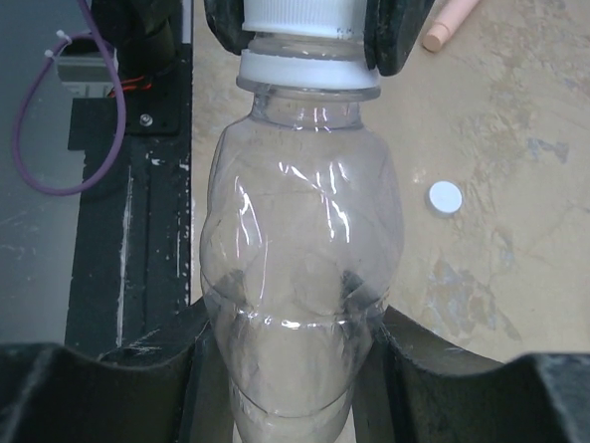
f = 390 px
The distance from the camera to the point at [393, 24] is 70 mm.
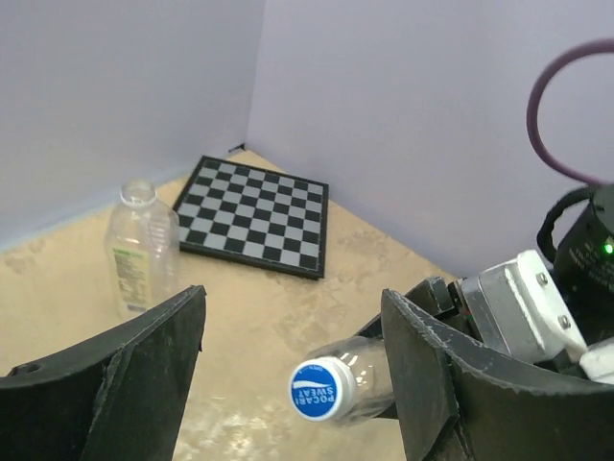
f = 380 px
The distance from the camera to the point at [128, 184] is 446 mm.
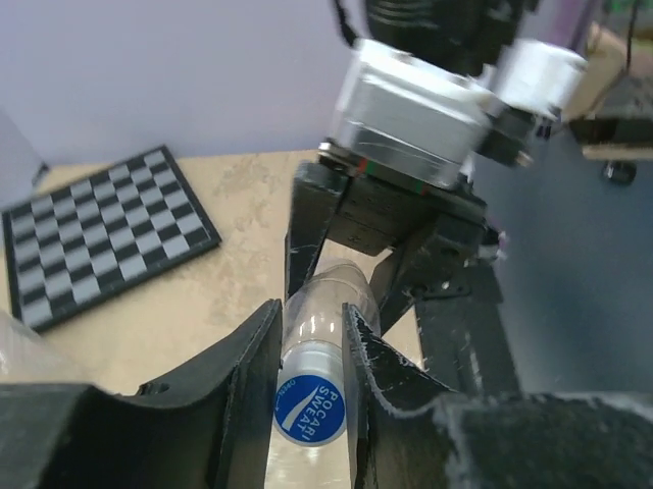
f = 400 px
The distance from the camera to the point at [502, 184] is 689 mm.
